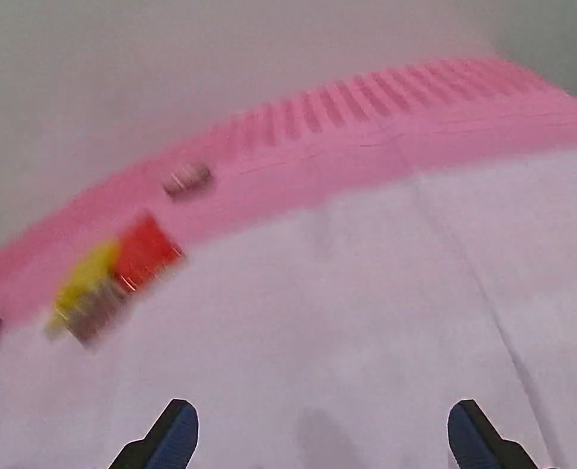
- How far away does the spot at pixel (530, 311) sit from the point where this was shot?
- 153 millimeters.
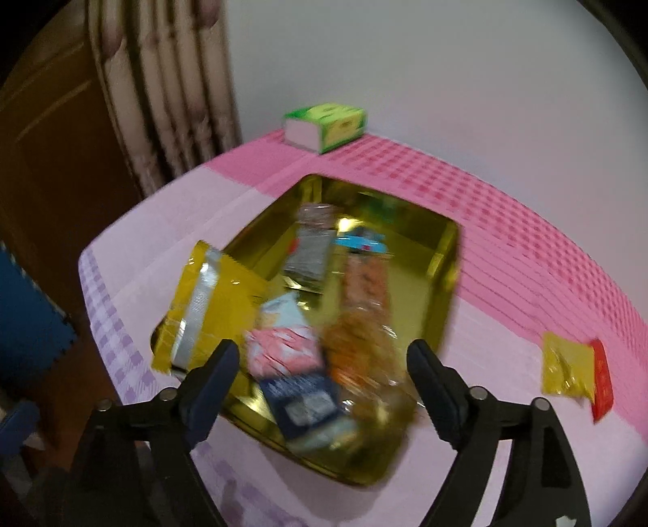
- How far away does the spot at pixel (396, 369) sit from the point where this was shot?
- 134 millimeters.
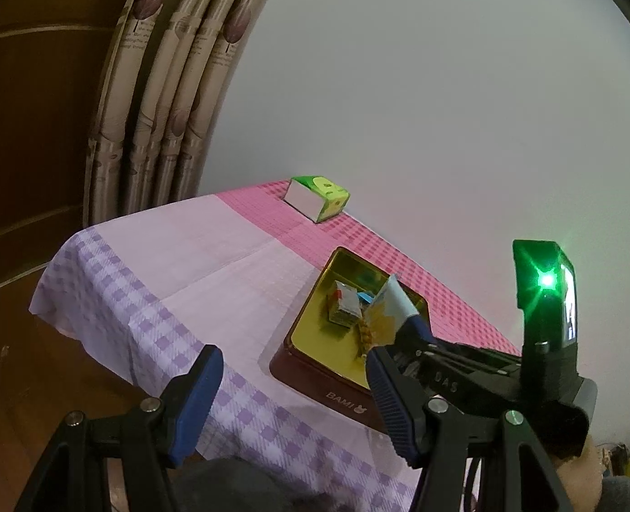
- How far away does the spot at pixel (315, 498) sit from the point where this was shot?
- 174 millimeters.
